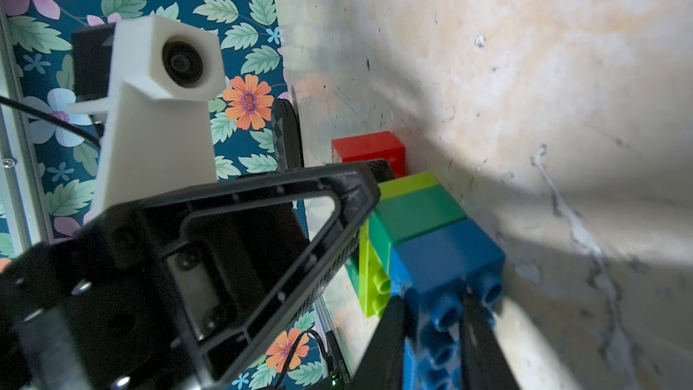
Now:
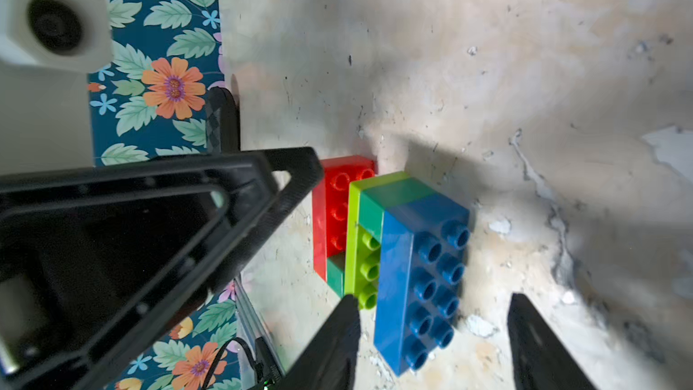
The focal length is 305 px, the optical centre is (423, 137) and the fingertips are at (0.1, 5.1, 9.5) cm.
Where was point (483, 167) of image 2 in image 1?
[503, 193]
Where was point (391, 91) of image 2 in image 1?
[405, 97]
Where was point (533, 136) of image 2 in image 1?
[563, 156]
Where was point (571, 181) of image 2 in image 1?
[623, 227]
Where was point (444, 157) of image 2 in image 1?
[460, 176]
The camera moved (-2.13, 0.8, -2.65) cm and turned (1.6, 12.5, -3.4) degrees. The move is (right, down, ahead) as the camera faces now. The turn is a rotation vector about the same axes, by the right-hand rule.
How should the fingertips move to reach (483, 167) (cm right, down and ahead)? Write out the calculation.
Match in image 1: (503, 193)
Lens distortion: small
With the camera's turn undone = (503, 193) rotated by (-1.6, -12.5, 3.4) degrees = (431, 203)
Shift in x = 431 - 483 = -52 px
Pixels from centre = 431 - 423 = 8 px
Depth = (focal length * move right - pixels from centre * move ahead) / shift = (305 * (-2.13) - 8 * (-2.65)) / (-52) = (-649.65 - (-21.2)) / (-52) = -628.45 / (-52) = 12.1 cm
Right of the camera = (x - centre x) * depth / focal length = (483 - 423) * 12.1 / 305 = 2.4 cm
Down from the camera = (y - centre y) * depth / focal length = (167 - 137) * 12.1 / 305 = 1.2 cm
From the fingertips = (right, down, depth) - fingertips = (2.4, 1.2, 12.1) - (0.1, 5.1, 9.5) = (2.3, -3.9, 2.6) cm
Would closing now pinch that exact spot? no
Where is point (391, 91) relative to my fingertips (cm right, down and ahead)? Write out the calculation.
Match in image 1: (405, 97)
Lens distortion: small
With the camera's turn undone = (405, 97) rotated by (-1.6, -12.5, 3.4) degrees = (339, 101)
Shift in x = 339 - 391 = -52 px
Pixels from centre = 339 - 423 = -84 px
Depth = (focal length * move right - pixels from centre * move ahead) / shift = (305 * (-2.13) - (-84) * (-2.65)) / (-52) = (-649.65 - 222.6) / (-52) = -872.25 / (-52) = 16.8 cm
Right of the camera = (x - centre x) * depth / focal length = (391 - 423) * 16.8 / 305 = -1.8 cm
Down from the camera = (y - centre y) * depth / focal length = (91 - 137) * 16.8 / 305 = -2.5 cm
From the fingertips = (right, down, depth) - fingertips = (-1.8, -2.5, 16.8) - (0.1, 5.1, 9.5) = (-1.9, -7.6, 7.3) cm
Would closing now pinch that exact spot? no
